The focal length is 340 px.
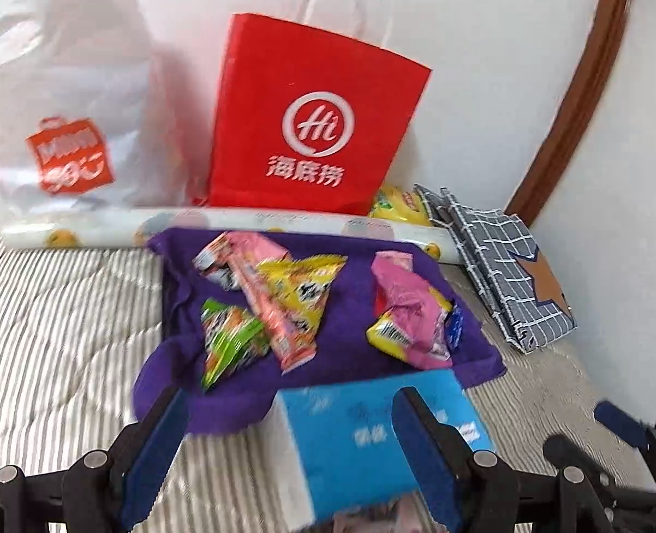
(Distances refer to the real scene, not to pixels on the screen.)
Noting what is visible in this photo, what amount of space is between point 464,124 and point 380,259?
39.4cm

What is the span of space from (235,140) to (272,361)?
0.251 m

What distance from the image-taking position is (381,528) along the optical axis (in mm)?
173

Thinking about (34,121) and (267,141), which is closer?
(34,121)

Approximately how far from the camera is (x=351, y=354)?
0.313m

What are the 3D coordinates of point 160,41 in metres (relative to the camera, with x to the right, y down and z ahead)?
(-0.200, -0.298, 0.318)

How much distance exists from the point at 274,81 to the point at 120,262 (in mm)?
260

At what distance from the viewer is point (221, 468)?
19.5cm

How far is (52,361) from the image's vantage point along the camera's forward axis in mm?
201

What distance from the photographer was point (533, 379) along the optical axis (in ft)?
1.254

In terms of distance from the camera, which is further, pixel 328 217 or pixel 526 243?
pixel 526 243

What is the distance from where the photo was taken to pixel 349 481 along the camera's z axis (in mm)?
163

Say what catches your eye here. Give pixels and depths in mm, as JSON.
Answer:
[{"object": "rolled printed sheet", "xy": [215, 225], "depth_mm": 349}, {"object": "pink packet", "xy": [412, 307], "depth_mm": 312}, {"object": "blue tissue pack", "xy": [352, 449], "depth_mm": 179}, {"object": "yellow packet", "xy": [297, 296], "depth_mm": 277}, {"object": "purple cloth", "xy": [341, 361], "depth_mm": 303}, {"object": "green packet", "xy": [232, 345], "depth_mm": 226}]

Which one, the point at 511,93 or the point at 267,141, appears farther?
the point at 511,93

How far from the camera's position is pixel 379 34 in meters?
0.401

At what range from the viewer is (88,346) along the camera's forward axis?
0.228 m

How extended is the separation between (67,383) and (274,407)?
6.74 inches

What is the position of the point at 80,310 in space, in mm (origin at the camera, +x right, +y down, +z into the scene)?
(-231, 35, 251)
